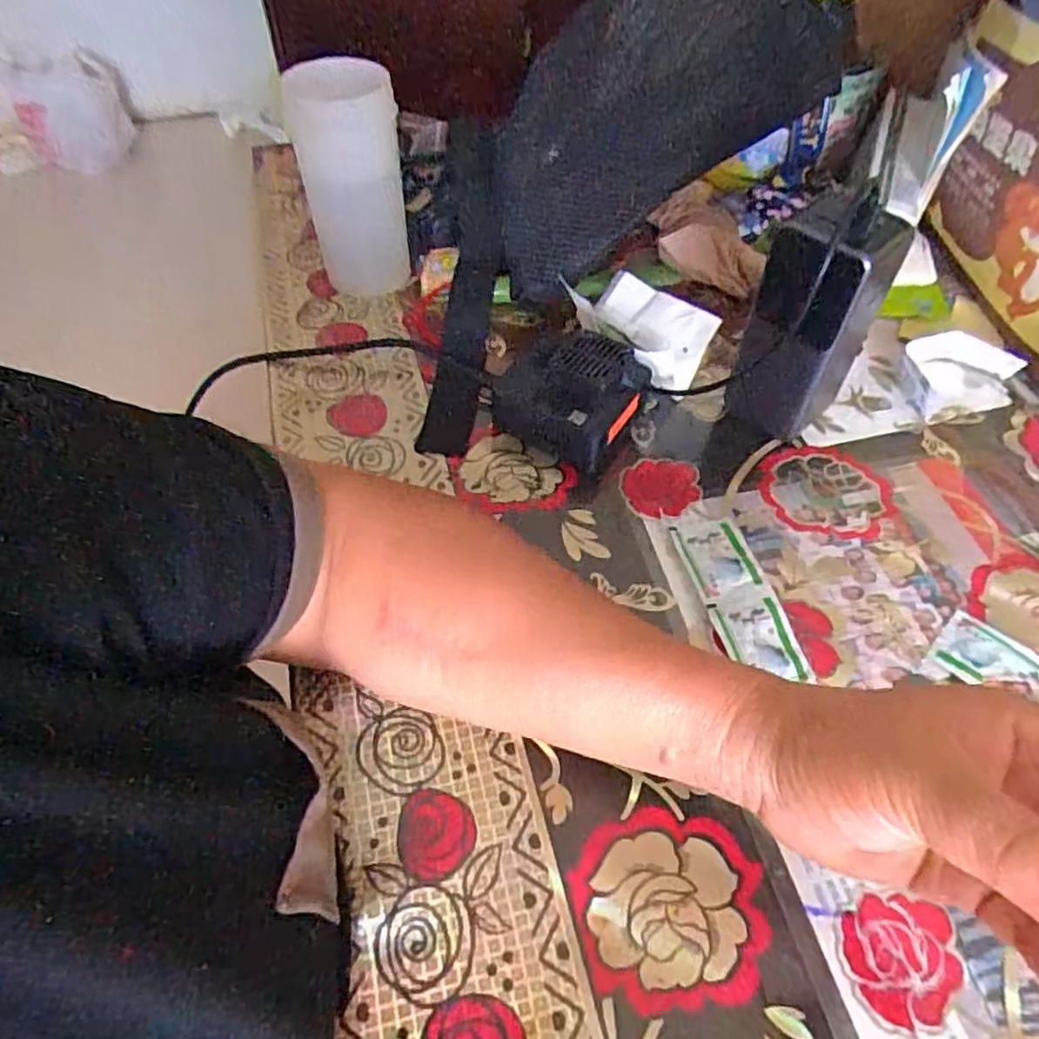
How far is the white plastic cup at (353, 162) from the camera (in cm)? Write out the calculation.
Endpoints: (330, 57), (371, 298)
Physical size ≈ 16.9 cm
Size in pixels = sqrt((371 - 330)^2 + (298 - 57)^2) = 244 px
Focal length ≈ 690 px
Distance from the camera = focal length * physical size / size in pixels = 690 * 16.9 / 244 = 47.8 cm
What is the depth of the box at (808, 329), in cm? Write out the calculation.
Endpoints: (867, 186), (751, 429)
Physical size ≈ 15.2 cm
Size in pixels = sqrt((867 - 751)^2 + (429 - 186)^2) = 269 px
Distance from the camera = focal length * physical size / size in pixels = 690 * 15.2 / 269 = 39.0 cm
